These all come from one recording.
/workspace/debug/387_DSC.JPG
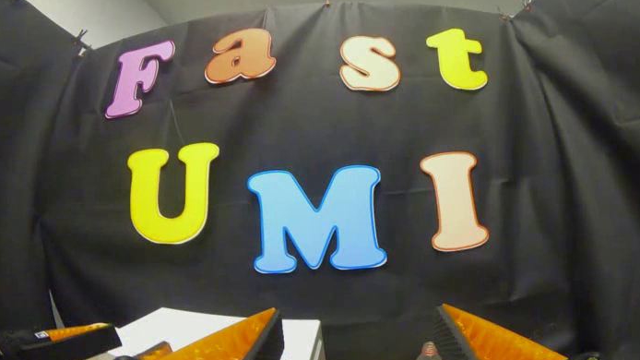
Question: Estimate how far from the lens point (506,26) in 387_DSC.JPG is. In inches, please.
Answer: Roughly 32.3 inches.

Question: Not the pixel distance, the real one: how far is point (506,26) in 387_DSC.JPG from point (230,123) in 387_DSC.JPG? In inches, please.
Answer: Roughly 42.5 inches.

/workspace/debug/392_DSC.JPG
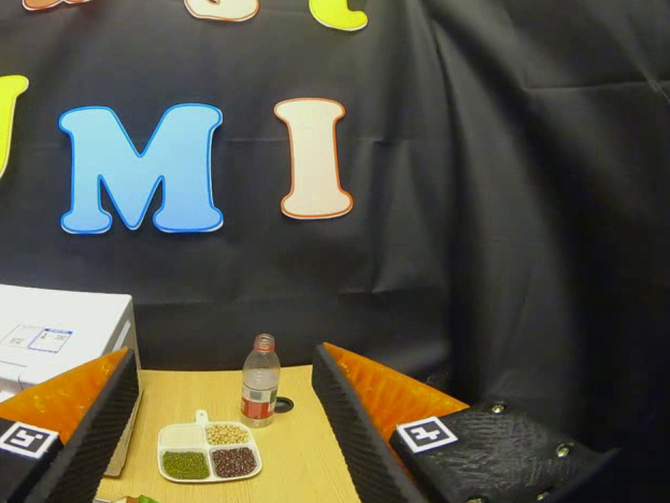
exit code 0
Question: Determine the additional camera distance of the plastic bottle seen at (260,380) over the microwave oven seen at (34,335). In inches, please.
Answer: Roughly 7.8 inches.

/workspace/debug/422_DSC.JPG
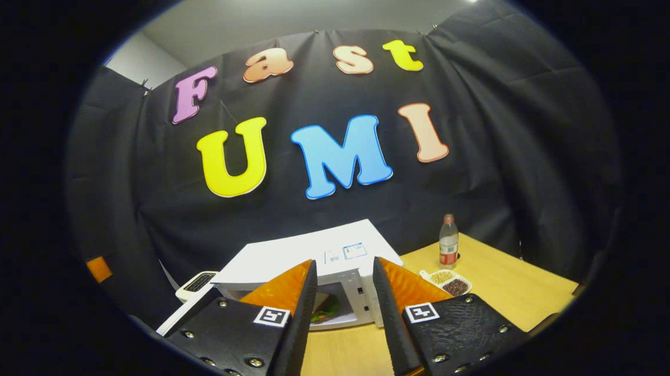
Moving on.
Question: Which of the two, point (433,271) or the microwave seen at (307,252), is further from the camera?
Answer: Point (433,271).

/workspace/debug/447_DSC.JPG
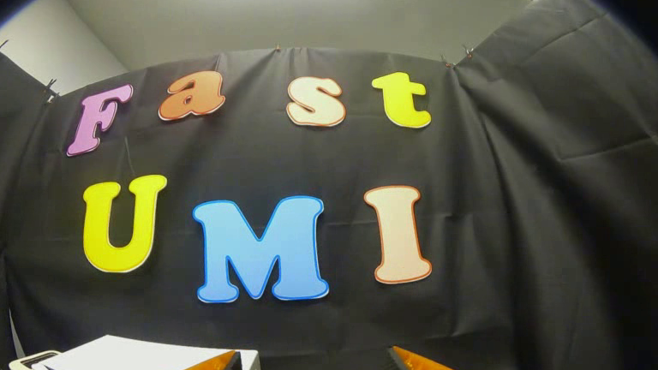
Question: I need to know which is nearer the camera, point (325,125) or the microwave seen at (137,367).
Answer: The microwave seen at (137,367).

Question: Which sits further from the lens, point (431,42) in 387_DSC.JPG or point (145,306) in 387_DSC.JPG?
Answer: Point (431,42) in 387_DSC.JPG.

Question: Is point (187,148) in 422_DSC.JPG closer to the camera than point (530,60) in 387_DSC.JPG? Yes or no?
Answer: Yes.

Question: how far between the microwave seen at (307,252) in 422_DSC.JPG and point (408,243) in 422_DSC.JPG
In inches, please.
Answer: Roughly 19.8 inches.

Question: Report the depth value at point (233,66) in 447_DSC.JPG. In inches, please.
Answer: Roughly 34.0 inches.

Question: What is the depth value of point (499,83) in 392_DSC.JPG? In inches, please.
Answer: Roughly 25.7 inches.

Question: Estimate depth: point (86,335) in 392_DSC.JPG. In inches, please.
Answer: Roughly 13.6 inches.

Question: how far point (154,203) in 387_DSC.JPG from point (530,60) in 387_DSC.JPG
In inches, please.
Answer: Roughly 52.2 inches.

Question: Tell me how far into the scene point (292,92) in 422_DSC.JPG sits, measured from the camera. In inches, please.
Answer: Roughly 25.9 inches.

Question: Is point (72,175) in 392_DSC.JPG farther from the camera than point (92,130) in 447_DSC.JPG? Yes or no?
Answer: No.

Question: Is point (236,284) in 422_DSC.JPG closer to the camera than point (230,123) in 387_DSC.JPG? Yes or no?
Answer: Yes.

